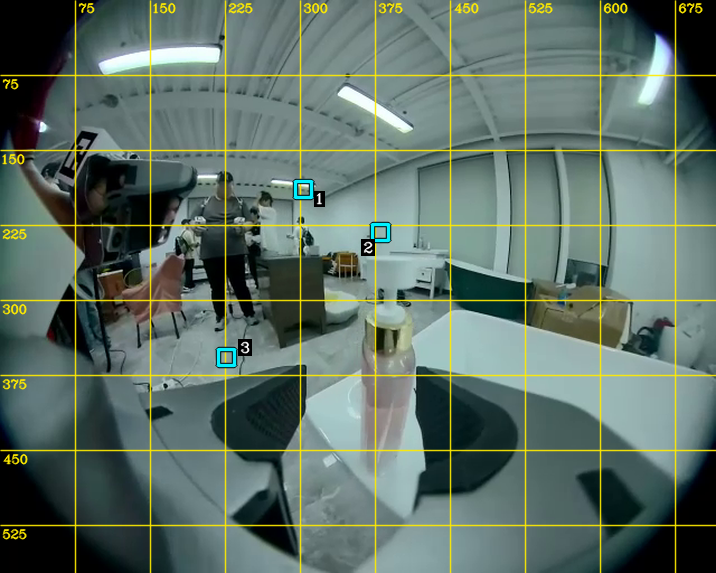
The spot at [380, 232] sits 443 cm from the camera.
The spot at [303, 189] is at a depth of 558 cm.
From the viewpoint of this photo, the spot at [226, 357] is 118 cm away.
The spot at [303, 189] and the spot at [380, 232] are 354 cm apart.
